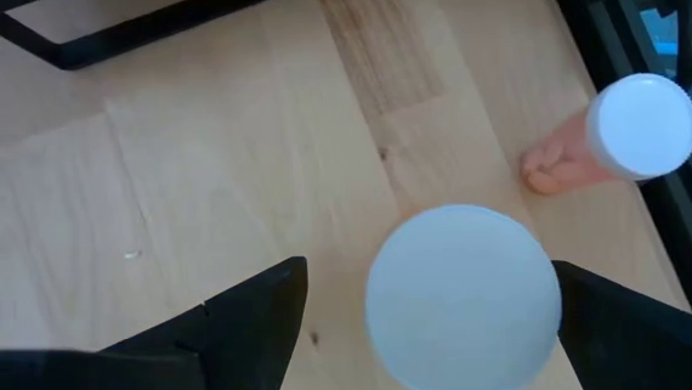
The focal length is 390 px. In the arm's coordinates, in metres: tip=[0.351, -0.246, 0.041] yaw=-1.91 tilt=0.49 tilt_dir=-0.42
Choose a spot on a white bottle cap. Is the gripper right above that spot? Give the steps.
White bottle cap: at (461, 301)
Where the gripper would land: (428, 280)
Error right in the picture: about 0.004 m
Error up in the picture: about -0.004 m
Picture right, in the arm's axes = (cos(yaw), sin(yaw)) = (cos(-1.91), sin(-1.91)) = (-0.333, -0.943)
Picture up, in the arm's axes = (-sin(yaw), cos(yaw)) = (0.943, -0.333)
Move = error right * picture right + error up * picture up = 0.004 * (-0.333, -0.943) + (-0.004) * (0.943, -0.333) = (-0.005, -0.002) m
Target = tip + move = (0.351, -0.246) + (-0.005, -0.002) = (0.346, -0.248) m
Length of the move = sqrt((-0.005)^2 + (-0.002)^2) = 0.005 m
Lined up (within 0.02 m)? 0.005 < 0.02, so yes
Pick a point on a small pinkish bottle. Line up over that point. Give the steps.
Small pinkish bottle: at (630, 128)
Where the gripper would land: (428, 280)
Error right in the picture: about 0.047 m
Error up in the picture: about 0.037 m
Picture right, in the arm's axes = (cos(yaw), sin(yaw)) = (cos(-1.91), sin(-1.91)) = (-0.333, -0.943)
Picture up, in the arm's axes = (-sin(yaw), cos(yaw)) = (0.943, -0.333)
Move = error right * picture right + error up * picture up = 0.047 * (-0.333, -0.943) + 0.037 * (0.943, -0.333) = (0.019, -0.057) m
Target = tip + move = (0.351, -0.246) + (0.019, -0.057) = (0.370, -0.303) m
Length of the move = sqrt(0.019^2 + (-0.057)^2) = 0.060 m
Already lined up (within 0.02 m)? 0.060 >= 0.02, so no
